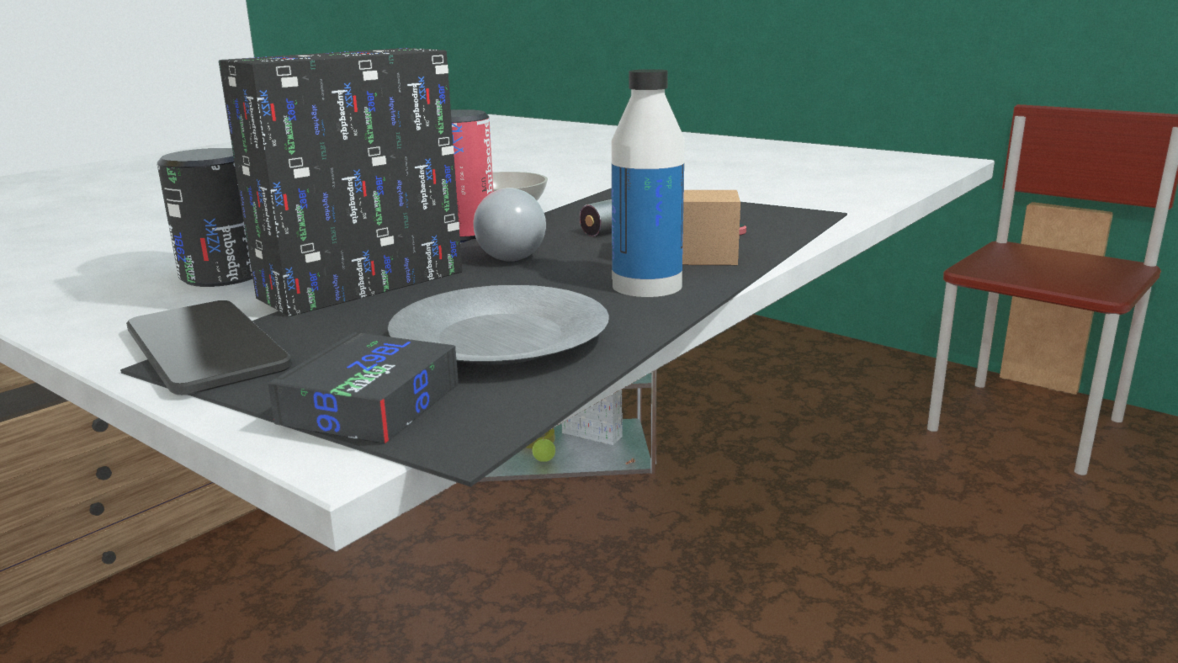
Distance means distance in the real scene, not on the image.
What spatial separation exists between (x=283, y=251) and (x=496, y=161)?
0.690 meters

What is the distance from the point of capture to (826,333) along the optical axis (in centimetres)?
321.7

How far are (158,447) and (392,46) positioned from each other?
13.666 feet

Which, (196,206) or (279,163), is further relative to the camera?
(196,206)

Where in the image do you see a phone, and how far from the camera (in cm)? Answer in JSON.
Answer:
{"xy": [206, 347], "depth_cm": 61.7}

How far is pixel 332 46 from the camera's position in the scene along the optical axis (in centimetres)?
470.5

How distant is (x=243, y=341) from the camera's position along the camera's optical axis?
626 mm

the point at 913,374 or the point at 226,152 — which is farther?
the point at 913,374

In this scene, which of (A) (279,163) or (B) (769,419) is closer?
(A) (279,163)

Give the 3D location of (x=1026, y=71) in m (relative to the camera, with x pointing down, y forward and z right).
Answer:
(-0.748, 2.567, 1.255)

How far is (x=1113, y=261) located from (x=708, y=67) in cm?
150.4

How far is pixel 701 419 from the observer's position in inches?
102.13

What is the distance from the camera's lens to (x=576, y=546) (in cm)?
201.2

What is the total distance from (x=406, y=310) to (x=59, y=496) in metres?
1.416

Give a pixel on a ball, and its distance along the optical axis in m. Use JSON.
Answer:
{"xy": [509, 225], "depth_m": 0.789}

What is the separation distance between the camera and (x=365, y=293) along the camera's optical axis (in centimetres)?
73.7

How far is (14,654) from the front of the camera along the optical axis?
5.619ft

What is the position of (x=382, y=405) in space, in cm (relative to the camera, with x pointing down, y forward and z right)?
(4.0, 48.9, -11.3)

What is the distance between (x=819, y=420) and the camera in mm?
2576
